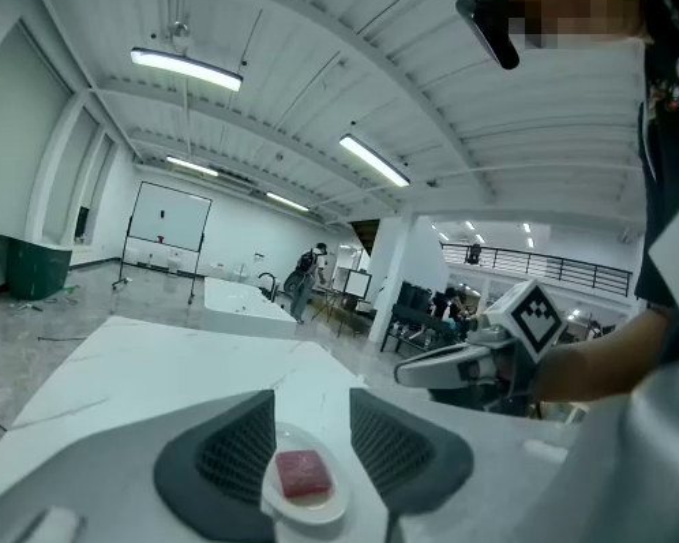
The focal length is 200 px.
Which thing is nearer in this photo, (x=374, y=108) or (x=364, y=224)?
(x=374, y=108)

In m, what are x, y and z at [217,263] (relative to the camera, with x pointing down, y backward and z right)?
(-0.216, -4.413, -2.911)

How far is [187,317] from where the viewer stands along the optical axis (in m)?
2.324

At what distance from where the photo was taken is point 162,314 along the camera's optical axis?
209.8 cm

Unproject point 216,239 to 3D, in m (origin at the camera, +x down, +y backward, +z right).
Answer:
(-0.815, -4.373, -2.922)

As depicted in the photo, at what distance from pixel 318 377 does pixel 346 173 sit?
3.697 metres

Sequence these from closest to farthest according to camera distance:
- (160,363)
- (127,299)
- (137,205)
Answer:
1. (160,363)
2. (127,299)
3. (137,205)

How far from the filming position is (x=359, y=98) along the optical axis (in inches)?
76.75

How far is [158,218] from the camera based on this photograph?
2.539 metres

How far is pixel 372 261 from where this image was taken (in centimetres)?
478.7

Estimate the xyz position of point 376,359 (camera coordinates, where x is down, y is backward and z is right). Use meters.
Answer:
(1.366, -3.066, 0.611)

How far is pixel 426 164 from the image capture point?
283.2 centimetres

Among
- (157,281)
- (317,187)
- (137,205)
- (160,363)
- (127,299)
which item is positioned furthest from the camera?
(317,187)

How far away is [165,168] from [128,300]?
363.5 centimetres

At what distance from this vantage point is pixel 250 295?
2187 millimetres

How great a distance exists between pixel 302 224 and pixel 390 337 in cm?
328.8

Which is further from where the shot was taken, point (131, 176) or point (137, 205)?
point (131, 176)

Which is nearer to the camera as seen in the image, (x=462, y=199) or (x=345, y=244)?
(x=462, y=199)

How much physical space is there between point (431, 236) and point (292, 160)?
3695 mm

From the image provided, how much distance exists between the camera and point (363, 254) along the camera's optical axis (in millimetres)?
4902

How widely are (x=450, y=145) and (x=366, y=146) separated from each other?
98.0 cm

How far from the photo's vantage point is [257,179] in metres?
4.264

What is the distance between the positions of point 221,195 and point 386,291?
4383 mm
